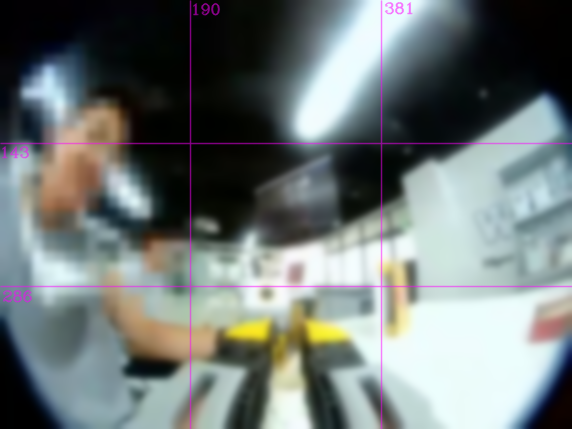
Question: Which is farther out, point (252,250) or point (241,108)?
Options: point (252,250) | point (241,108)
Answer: point (252,250)

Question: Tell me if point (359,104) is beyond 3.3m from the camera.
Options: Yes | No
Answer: No

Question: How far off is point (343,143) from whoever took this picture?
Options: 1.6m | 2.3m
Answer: 2.3m

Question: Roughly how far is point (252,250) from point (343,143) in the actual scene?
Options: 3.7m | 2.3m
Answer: 3.7m

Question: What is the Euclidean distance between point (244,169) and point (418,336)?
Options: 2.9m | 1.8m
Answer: 2.9m

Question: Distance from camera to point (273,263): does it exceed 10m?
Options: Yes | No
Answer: No

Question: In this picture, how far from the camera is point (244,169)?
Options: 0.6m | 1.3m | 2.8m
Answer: 2.8m

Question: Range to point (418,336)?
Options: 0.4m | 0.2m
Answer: 0.4m

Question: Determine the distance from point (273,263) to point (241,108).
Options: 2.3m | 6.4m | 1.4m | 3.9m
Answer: 3.9m

